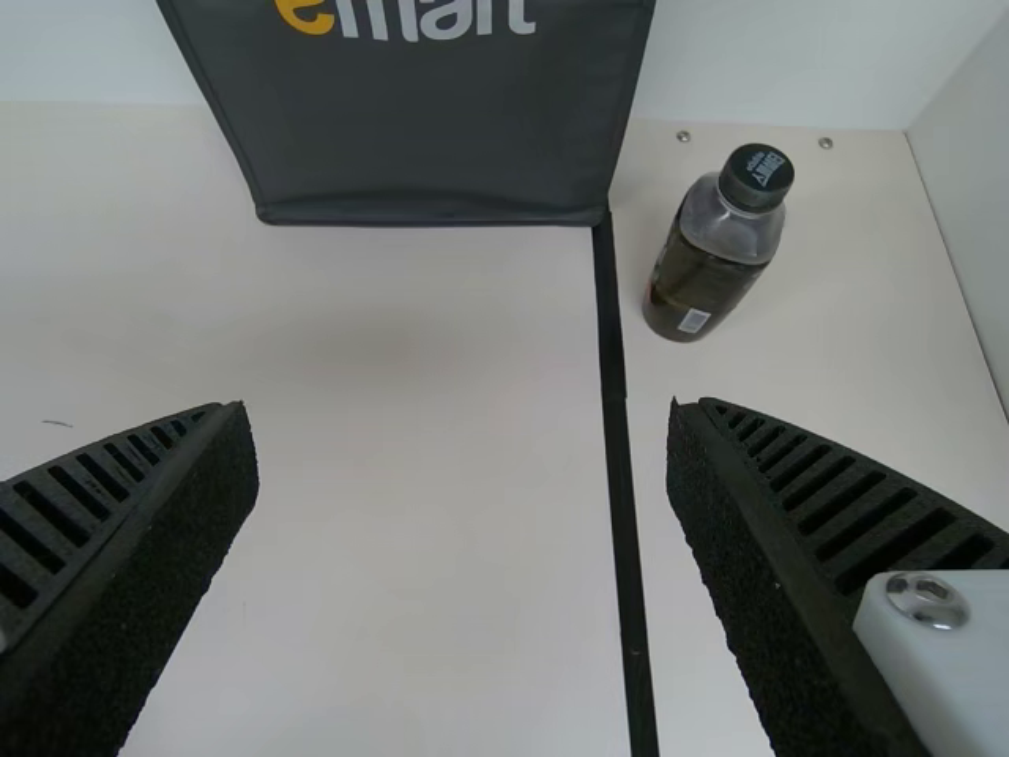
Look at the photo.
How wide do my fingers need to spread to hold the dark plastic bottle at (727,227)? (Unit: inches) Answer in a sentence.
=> The true width of the dark plastic bottle at (727,227) is 2.5 inches.
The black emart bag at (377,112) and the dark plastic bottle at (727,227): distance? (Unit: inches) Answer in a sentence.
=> Between the black emart bag at (377,112) and the dark plastic bottle at (727,227), the distance is 9.5 inches.
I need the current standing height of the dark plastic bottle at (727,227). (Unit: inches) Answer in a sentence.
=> The dark plastic bottle at (727,227) stands 6.4 inches high.
